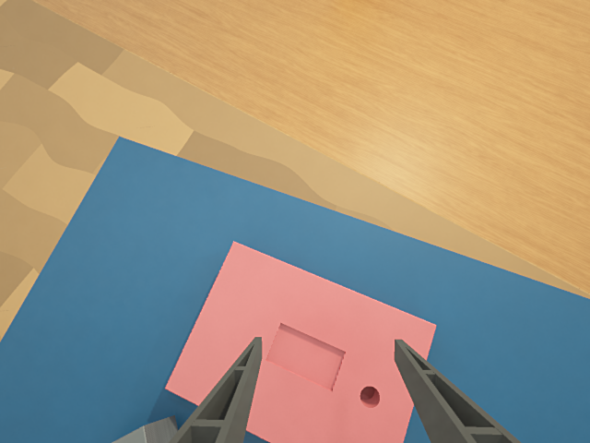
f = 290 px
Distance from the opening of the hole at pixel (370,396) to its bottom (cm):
1.6
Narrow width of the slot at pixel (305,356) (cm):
2.7
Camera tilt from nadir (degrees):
15
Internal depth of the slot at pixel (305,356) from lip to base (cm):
0.3
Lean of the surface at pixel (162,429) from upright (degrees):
0
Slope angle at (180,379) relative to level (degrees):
0
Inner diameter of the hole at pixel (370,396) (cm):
1.3
